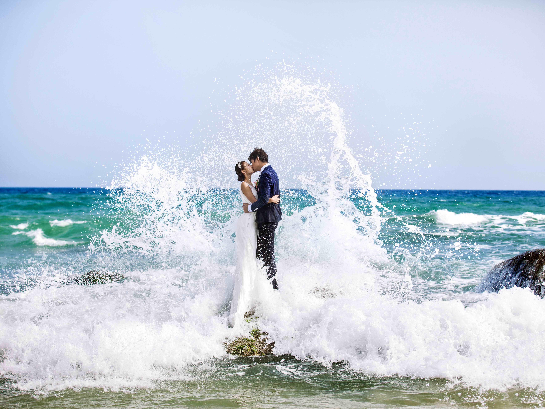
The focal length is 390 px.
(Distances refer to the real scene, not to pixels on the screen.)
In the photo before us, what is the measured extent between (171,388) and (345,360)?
83.2 inches

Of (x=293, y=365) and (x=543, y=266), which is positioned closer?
(x=293, y=365)

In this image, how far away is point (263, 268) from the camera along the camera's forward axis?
5.84 metres

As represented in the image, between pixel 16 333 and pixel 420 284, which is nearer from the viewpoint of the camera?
pixel 16 333

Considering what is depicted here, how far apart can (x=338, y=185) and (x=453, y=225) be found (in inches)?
606

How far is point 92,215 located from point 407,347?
2441 cm

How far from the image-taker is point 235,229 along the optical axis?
21.2 ft

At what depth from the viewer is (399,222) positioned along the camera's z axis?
20.6 metres

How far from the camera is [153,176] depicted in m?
9.38

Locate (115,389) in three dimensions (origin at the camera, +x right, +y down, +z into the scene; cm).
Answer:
(-169, 200, 418)

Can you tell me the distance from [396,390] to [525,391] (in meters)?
1.27

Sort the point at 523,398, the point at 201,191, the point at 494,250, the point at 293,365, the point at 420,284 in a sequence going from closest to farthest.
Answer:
1. the point at 523,398
2. the point at 293,365
3. the point at 420,284
4. the point at 201,191
5. the point at 494,250

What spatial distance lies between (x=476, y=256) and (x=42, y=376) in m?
11.7

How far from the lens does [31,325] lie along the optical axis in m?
5.38

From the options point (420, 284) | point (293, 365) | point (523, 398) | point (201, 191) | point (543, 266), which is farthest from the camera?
point (201, 191)

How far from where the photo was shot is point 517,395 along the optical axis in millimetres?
3863

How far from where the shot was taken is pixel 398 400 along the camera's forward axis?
3834 mm

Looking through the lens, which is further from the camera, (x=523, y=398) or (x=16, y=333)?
(x=16, y=333)

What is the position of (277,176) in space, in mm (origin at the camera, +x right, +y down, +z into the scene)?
(68, -418, 5762)

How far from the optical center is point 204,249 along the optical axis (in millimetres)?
8586

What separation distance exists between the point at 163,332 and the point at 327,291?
10.2ft

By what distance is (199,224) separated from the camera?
28.7 feet

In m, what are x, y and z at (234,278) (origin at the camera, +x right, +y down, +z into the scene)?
(-0.65, 1.25, 6.56)
